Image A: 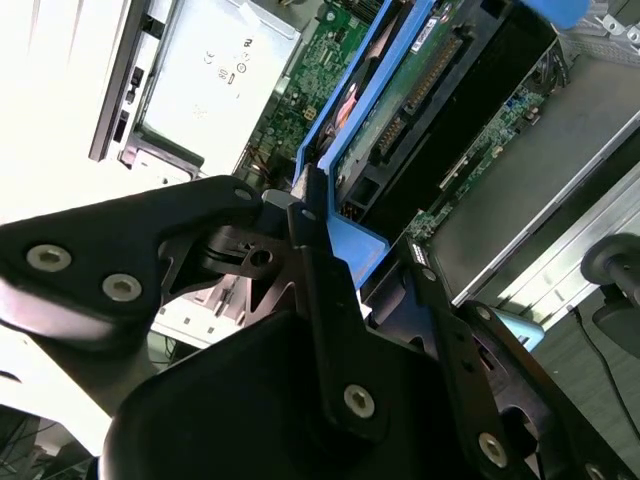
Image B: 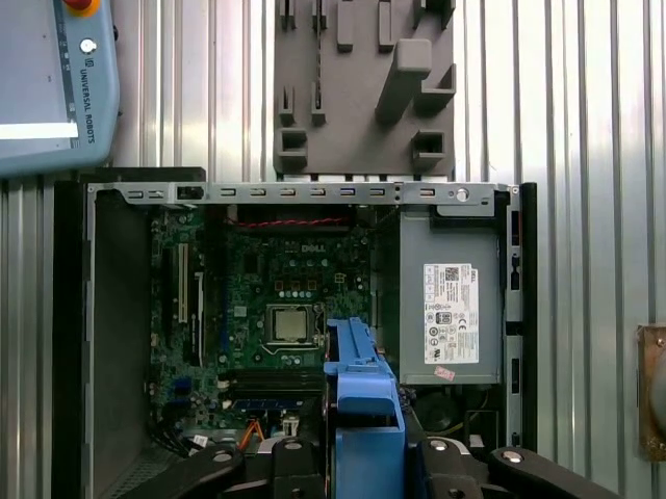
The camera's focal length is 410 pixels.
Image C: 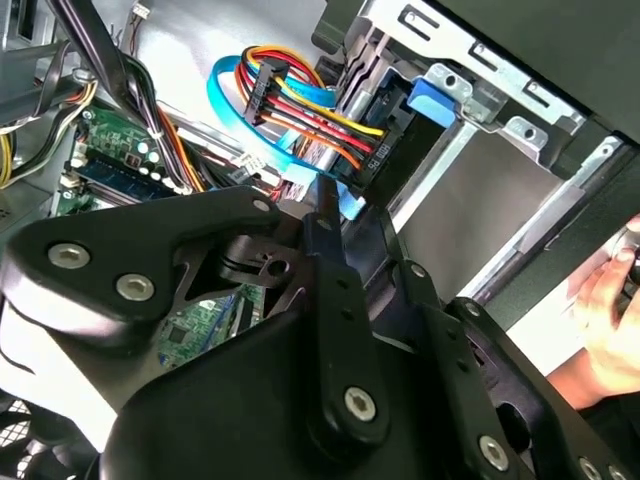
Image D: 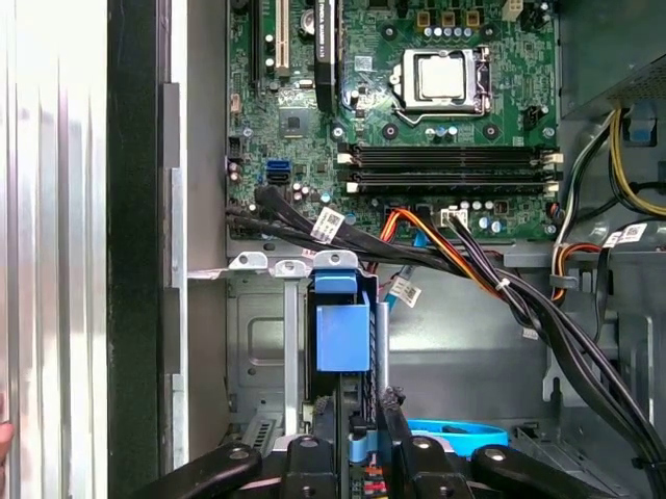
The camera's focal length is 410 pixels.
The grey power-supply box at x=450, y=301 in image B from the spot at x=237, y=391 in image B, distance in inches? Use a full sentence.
From the grey power-supply box at x=450, y=301 in image B to the spot at x=237, y=391 in image B it is 10.1 inches.
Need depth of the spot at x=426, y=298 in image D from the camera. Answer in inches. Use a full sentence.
The picture puts the spot at x=426, y=298 in image D at a depth of 12.6 inches.
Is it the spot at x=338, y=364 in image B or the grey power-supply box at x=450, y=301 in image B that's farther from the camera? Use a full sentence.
From the camera's viewpoint, the farther of the spot at x=338, y=364 in image B and the grey power-supply box at x=450, y=301 in image B is the grey power-supply box at x=450, y=301 in image B.
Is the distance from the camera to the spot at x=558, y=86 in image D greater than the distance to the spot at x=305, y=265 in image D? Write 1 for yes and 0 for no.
1
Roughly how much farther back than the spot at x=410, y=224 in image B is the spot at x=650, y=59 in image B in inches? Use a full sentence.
Measured from the camera, the spot at x=650, y=59 in image B sits behind the spot at x=410, y=224 in image B by 6.5 inches.
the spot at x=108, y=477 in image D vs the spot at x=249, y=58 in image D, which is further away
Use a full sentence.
Between the spot at x=108, y=477 in image D and the spot at x=249, y=58 in image D, the greater distance from the camera belongs to the spot at x=249, y=58 in image D.
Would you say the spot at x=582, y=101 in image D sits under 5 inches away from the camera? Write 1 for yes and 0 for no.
0
